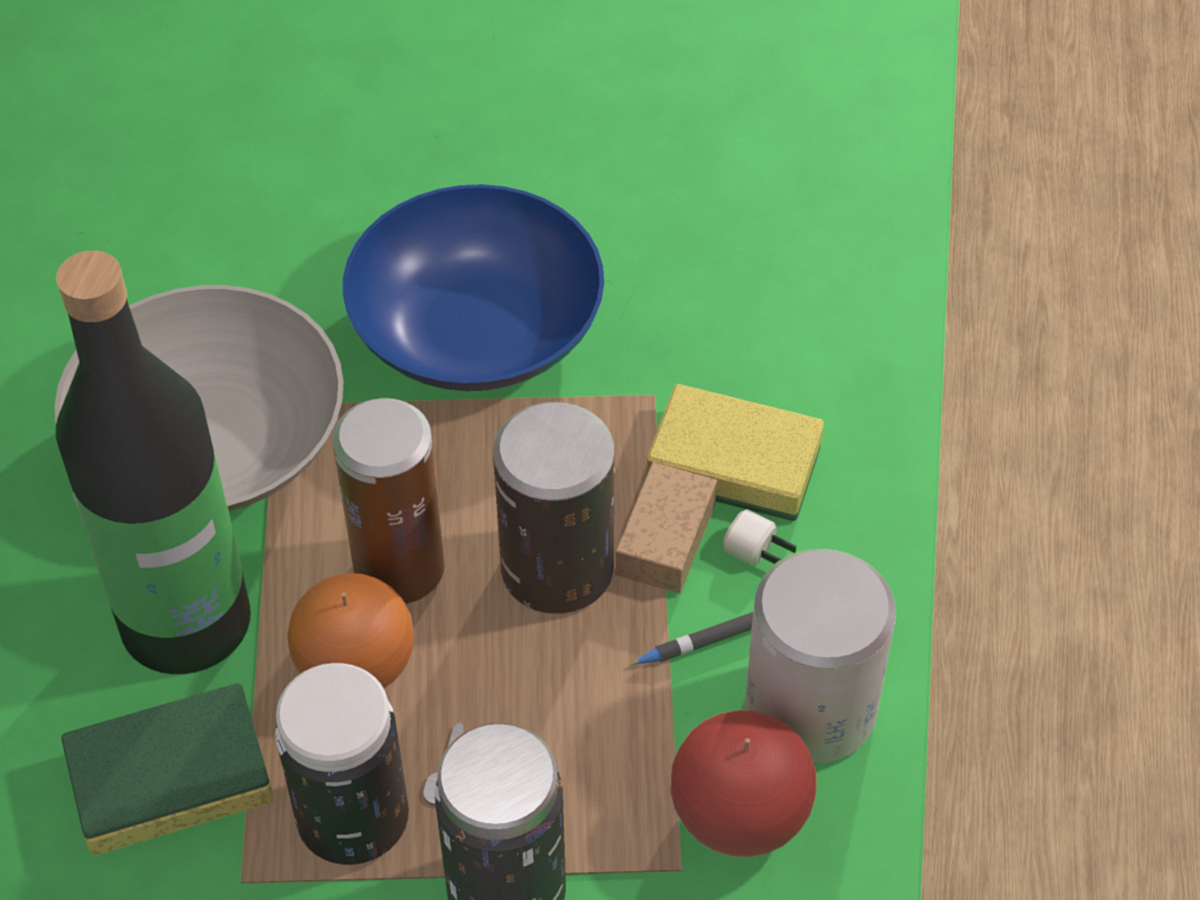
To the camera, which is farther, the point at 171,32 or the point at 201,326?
the point at 171,32

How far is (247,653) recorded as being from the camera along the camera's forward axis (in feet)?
4.22

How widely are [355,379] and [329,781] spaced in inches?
13.82

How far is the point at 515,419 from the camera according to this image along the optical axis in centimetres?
123.2

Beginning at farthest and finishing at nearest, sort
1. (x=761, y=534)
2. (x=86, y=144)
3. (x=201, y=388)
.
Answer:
(x=86, y=144) > (x=201, y=388) > (x=761, y=534)

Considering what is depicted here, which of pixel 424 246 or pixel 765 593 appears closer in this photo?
pixel 765 593

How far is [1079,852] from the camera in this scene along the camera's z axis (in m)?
2.14

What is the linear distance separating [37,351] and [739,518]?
1.510 ft

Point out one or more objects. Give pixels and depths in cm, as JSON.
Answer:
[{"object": "jar", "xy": [501, 816], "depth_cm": 107.7}, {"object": "charger", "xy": [753, 539], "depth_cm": 130.8}]

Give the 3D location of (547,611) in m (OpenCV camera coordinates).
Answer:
(-0.030, 0.093, 1.294)

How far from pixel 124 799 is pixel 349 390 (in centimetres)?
31.6

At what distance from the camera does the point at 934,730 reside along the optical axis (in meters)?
2.22

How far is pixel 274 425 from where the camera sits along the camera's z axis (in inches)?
54.23

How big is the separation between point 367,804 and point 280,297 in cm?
41.5

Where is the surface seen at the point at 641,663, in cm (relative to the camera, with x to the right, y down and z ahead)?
(2.3, 12.1, 127.5)

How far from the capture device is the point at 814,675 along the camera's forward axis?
3.821 feet

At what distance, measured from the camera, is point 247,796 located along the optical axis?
3.979 feet

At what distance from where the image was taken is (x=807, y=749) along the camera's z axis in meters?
1.19
